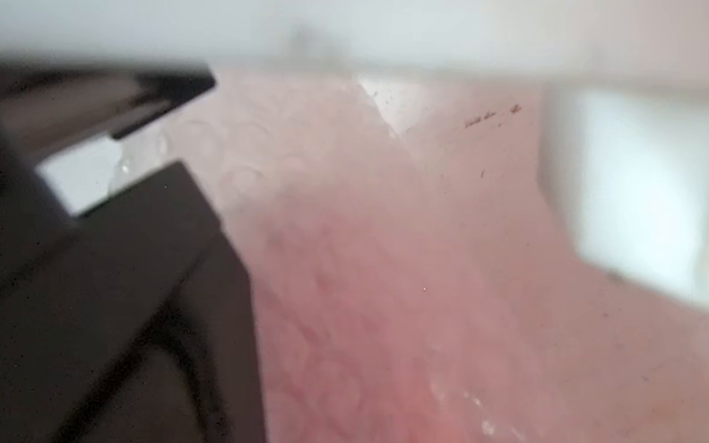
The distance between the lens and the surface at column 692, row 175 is 0.037 metres.
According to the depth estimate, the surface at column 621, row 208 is 0.041 metres from the camera.
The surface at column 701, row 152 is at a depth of 0.037 metres.
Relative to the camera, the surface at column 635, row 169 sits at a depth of 0.040 metres.
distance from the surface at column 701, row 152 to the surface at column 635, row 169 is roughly 0.005 metres
